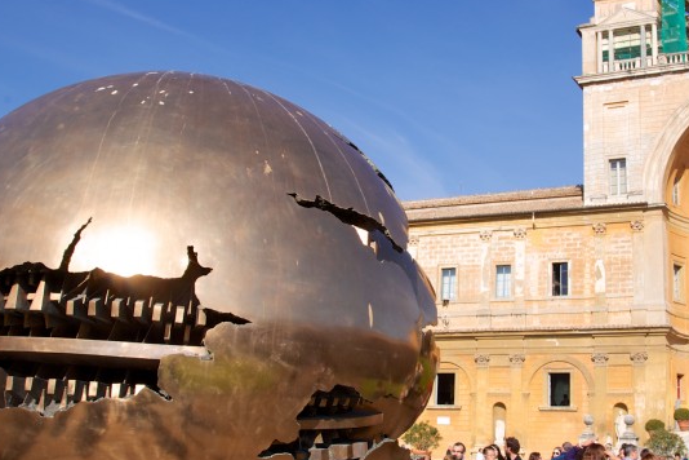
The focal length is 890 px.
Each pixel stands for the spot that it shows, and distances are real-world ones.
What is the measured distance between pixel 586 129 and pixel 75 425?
36.7 m

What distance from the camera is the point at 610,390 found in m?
36.1

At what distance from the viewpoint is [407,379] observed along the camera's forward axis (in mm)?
5443

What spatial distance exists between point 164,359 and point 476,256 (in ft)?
122

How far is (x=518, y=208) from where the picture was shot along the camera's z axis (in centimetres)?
4112

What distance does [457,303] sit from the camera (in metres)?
41.0

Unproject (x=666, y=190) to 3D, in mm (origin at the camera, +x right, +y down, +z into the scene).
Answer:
(13876, -1695, 37179)

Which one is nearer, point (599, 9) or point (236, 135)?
point (236, 135)

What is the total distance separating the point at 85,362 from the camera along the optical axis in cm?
477

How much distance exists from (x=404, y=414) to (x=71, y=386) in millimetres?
1997

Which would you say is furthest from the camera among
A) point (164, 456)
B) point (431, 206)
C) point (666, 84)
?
point (431, 206)

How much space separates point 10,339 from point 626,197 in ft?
116

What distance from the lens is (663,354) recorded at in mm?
35138

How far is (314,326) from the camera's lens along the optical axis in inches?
190

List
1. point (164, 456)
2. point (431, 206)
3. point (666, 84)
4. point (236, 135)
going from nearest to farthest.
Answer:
1. point (164, 456)
2. point (236, 135)
3. point (666, 84)
4. point (431, 206)

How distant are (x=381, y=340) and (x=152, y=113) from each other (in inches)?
74.4

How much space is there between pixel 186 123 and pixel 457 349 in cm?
3590

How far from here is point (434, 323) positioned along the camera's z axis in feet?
20.0

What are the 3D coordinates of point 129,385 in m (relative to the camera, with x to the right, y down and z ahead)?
(-1.09, 0.80, 4.71)

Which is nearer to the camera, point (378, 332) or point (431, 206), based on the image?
point (378, 332)

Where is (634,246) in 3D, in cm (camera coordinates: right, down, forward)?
(1234, 69, 3688)

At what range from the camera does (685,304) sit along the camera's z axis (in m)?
37.6
